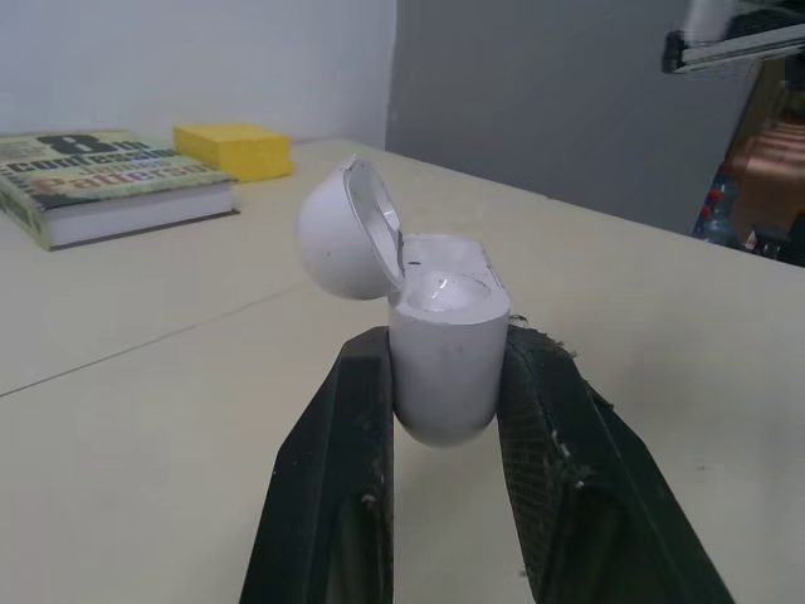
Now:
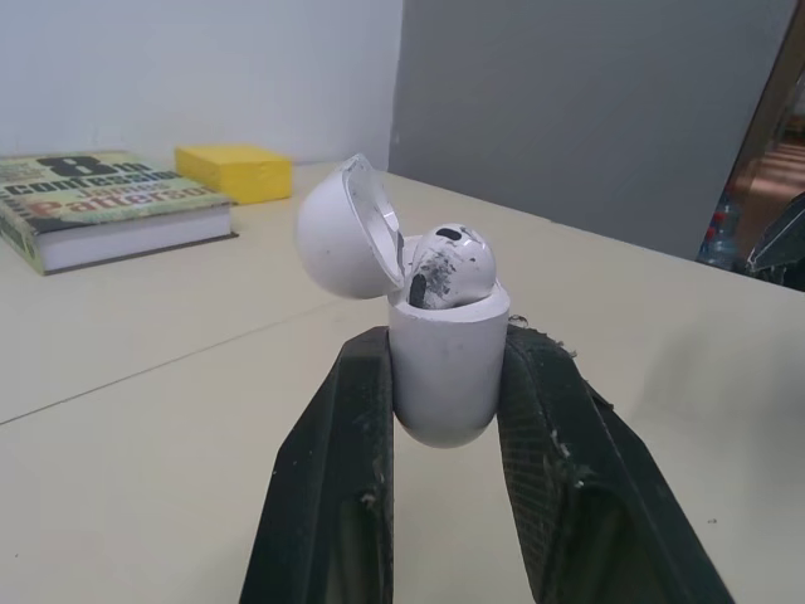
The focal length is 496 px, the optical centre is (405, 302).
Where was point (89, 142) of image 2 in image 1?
[87, 122]
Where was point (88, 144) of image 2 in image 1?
[86, 123]
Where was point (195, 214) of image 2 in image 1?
[196, 191]
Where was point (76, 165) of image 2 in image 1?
[75, 143]
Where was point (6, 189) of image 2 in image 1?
[9, 166]
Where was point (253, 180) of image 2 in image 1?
[252, 158]
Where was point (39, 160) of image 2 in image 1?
[39, 138]
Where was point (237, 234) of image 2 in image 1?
[237, 211]
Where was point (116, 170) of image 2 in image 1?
[116, 148]
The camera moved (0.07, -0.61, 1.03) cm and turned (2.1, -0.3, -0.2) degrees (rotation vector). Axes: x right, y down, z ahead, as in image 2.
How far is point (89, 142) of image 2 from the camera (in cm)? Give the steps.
Same point in image 1: (87, 122)
Lens distortion: small
Corrected for the turn = (87, 122) rotated by (-2.1, 0.3, 0.2) degrees = (95, 142)
Shift in x = 95 - 89 = 6 px, too small to triangulate
Estimated depth: about 59.2 cm
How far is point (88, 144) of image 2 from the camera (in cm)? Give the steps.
Same point in image 1: (86, 123)
Lens distortion: small
Corrected for the turn = (86, 123) rotated by (-2.1, 0.3, 0.2) degrees = (94, 143)
Shift in x = 94 - 88 = 6 px, too small to triangulate
Estimated depth: about 59.1 cm
